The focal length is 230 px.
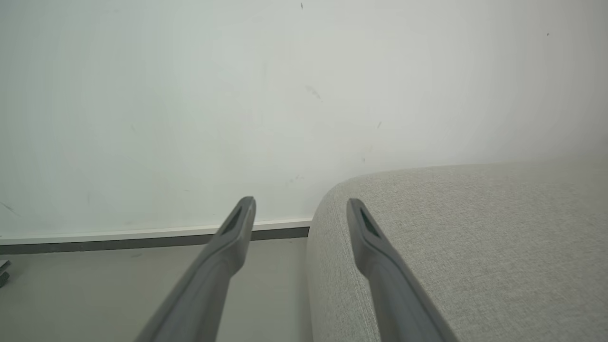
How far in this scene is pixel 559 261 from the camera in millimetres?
181

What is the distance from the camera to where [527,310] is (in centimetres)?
15.7

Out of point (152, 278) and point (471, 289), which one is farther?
point (152, 278)

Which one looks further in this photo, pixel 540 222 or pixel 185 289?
pixel 540 222

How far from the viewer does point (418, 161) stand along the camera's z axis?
0.625 m

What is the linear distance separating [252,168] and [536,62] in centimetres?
72.5

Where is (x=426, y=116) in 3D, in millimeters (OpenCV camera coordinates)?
(301, -181, 560)

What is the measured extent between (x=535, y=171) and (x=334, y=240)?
29.5 centimetres

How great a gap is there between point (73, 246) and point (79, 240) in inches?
1.85

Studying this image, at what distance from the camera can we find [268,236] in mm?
725

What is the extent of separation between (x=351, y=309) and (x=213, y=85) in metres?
0.503

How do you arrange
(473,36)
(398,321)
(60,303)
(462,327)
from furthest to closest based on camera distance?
(60,303) → (473,36) → (462,327) → (398,321)

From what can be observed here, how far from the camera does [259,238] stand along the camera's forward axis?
0.726 meters

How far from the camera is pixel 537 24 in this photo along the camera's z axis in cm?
46.0

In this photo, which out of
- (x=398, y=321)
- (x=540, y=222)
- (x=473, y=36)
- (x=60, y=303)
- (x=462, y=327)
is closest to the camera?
(x=398, y=321)

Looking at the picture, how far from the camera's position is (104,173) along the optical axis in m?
0.584

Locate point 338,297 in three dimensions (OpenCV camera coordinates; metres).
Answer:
(0.037, 0.110, 0.237)

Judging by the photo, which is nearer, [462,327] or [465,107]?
[462,327]

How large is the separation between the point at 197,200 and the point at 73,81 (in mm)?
372

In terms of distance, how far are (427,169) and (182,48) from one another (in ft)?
1.697

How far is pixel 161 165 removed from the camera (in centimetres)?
58.4

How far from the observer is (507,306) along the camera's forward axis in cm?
16.3

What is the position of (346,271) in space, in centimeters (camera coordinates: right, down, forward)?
(4.6, 8.7, 24.6)
